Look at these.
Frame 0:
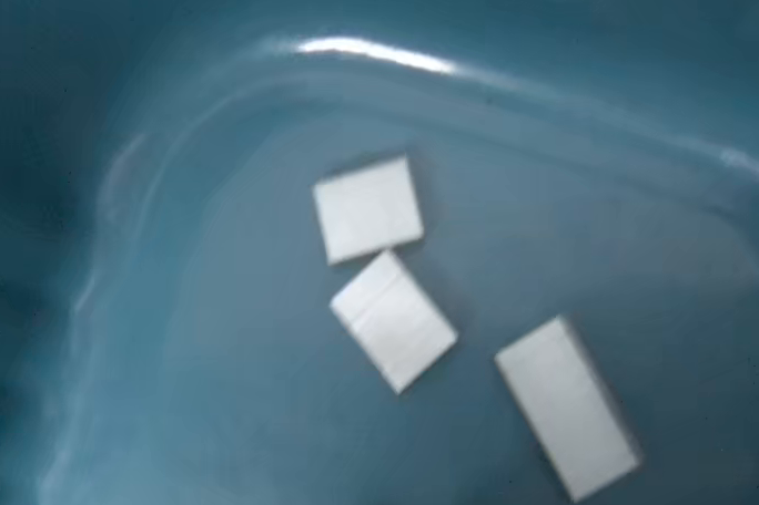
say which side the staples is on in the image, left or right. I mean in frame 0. right
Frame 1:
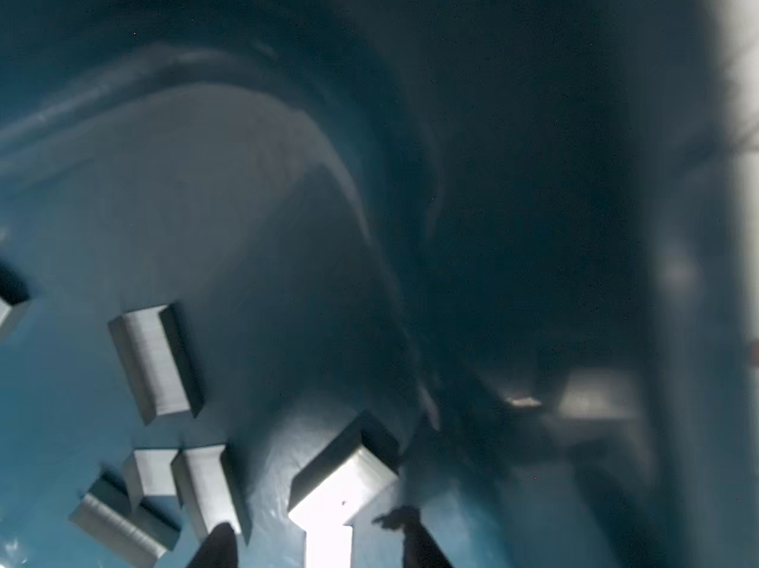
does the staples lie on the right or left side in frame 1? left
